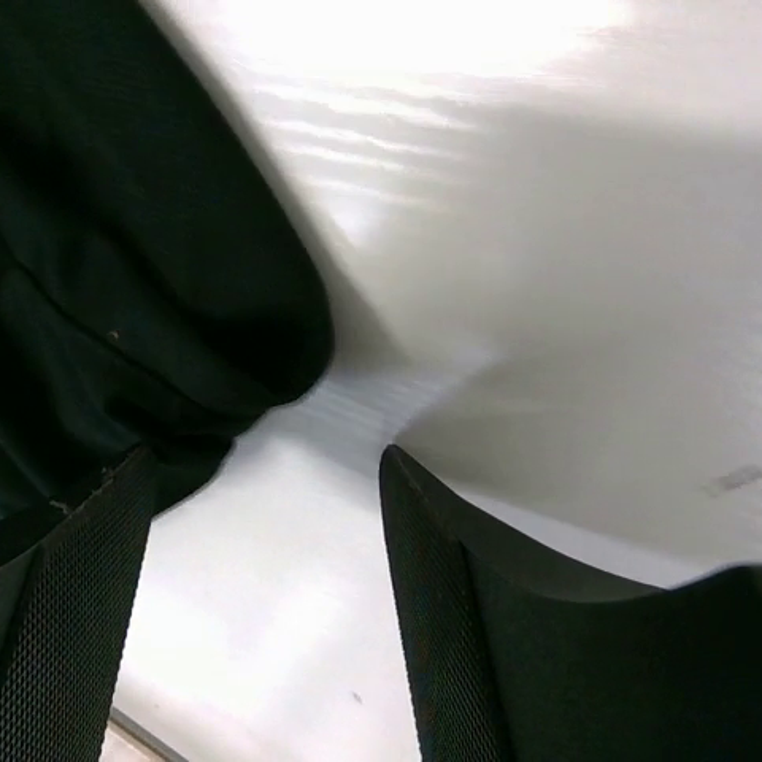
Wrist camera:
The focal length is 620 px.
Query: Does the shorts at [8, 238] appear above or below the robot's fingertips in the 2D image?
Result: Above
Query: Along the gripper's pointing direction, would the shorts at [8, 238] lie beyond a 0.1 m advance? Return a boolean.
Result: False
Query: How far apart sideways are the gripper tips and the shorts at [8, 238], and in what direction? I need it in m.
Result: 0.070 m left
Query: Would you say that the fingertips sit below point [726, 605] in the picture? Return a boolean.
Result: False
